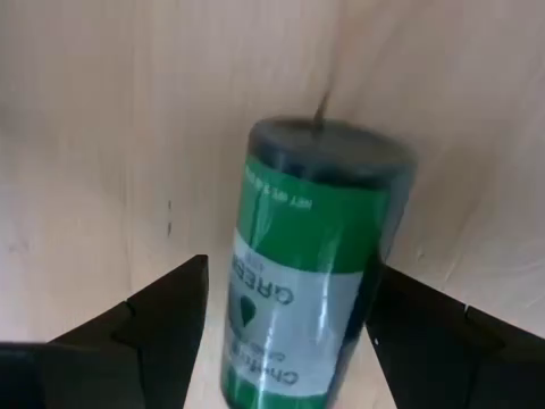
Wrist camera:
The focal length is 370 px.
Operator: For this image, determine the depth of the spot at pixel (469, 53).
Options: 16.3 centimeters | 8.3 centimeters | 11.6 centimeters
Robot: 8.3 centimeters
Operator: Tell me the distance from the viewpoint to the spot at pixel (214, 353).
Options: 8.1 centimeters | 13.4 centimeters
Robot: 13.4 centimeters
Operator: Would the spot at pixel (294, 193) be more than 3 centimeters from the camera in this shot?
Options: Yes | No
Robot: Yes
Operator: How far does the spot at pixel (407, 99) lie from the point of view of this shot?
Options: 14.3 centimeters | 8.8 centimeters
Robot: 8.8 centimeters
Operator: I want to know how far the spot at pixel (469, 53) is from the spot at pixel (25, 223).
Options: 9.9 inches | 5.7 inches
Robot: 5.7 inches
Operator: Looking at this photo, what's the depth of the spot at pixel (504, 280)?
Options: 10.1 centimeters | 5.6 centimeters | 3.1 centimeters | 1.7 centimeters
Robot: 10.1 centimeters
